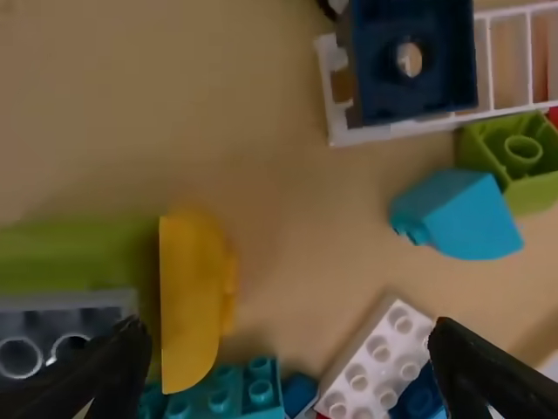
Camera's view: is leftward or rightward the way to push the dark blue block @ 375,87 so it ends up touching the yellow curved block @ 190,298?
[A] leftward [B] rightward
[A]
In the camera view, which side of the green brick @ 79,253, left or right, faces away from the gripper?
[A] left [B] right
[A]
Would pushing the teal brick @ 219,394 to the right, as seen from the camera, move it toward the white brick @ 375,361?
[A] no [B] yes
[B]
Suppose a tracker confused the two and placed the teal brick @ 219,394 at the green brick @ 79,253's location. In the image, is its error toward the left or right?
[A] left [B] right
[A]
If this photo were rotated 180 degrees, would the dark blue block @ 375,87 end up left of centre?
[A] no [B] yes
[B]
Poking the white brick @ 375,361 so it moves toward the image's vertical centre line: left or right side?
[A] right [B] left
[A]
